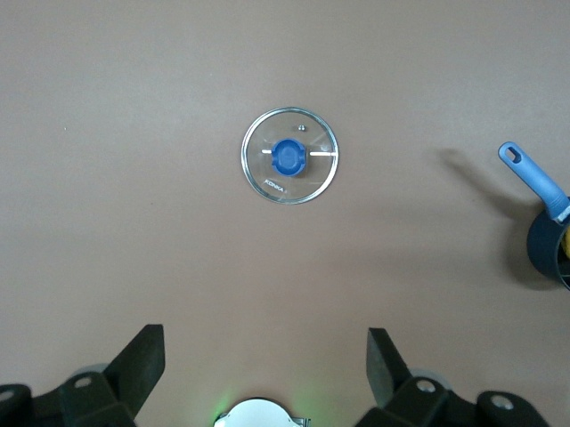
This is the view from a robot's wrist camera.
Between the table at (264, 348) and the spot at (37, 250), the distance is 48.8 cm.
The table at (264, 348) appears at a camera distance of 69.5 cm.
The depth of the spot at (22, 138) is 63.2 cm.
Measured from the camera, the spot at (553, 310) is 66.0 cm away.
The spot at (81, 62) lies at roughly 60.3 cm from the camera.
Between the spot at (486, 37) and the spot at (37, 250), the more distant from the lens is the spot at (37, 250).
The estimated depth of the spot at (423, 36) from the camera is 57.8 cm.
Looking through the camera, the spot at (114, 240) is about 66.3 cm away.
